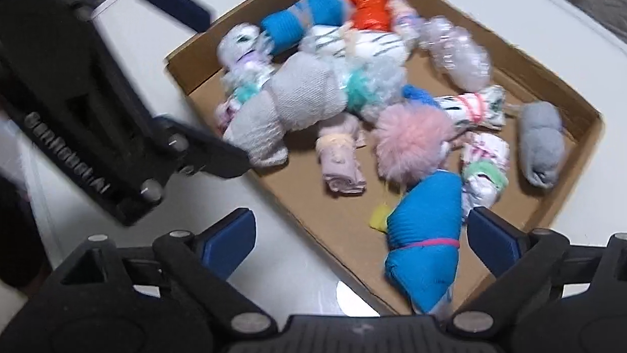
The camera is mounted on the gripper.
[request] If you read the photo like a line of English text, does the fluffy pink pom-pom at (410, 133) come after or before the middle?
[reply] After
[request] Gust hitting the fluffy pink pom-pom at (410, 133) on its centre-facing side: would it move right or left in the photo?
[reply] Right
